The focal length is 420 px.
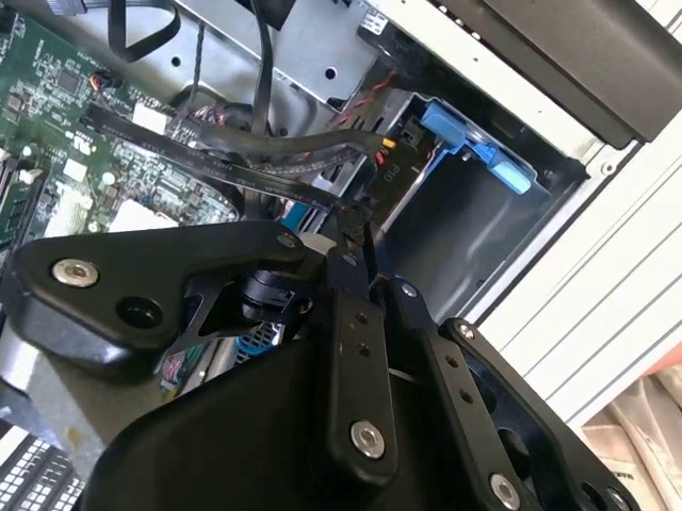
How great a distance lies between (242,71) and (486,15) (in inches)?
7.56

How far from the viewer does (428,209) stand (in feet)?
0.857

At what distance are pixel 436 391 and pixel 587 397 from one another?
414 mm

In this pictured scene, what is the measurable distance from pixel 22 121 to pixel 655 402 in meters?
0.858

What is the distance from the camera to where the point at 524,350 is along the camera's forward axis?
1.263 ft

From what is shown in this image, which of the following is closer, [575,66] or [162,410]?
[162,410]

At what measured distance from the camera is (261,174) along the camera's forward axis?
15.3cm

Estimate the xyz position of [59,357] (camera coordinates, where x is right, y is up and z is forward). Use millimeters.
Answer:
(-43, -16, 64)

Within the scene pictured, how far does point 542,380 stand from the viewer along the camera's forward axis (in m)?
0.400

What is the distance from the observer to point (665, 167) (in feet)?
1.044

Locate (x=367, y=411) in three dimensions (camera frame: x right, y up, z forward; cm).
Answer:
(0.4, -2.6, 6.9)

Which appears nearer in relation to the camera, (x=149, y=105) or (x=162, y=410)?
(x=162, y=410)

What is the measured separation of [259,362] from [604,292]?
37.3 cm

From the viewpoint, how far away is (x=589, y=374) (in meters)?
0.398

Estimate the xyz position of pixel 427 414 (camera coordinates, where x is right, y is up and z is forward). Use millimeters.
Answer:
(17, -32, 83)

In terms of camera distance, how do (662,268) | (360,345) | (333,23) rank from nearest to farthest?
(360,345), (333,23), (662,268)

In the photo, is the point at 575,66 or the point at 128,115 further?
the point at 128,115

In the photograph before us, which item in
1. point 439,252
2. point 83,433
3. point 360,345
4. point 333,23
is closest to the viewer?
point 83,433

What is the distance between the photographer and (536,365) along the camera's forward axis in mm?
392

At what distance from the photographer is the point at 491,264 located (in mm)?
179

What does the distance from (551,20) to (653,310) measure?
34.7 centimetres

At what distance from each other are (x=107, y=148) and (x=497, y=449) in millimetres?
299

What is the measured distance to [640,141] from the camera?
141mm
